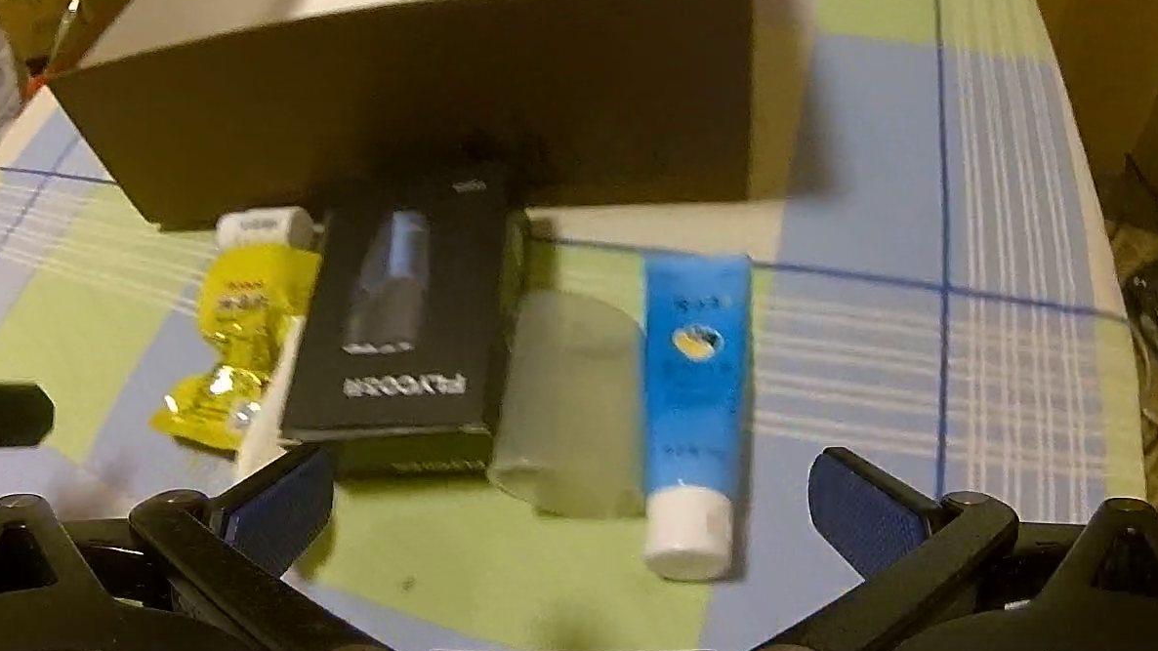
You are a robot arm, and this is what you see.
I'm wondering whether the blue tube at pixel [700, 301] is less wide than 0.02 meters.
No
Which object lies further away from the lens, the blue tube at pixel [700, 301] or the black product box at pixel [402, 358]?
The blue tube
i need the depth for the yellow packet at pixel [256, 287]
Roughly 31.7 centimeters
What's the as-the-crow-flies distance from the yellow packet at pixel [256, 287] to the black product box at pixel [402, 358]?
Roughly 11.1 centimeters
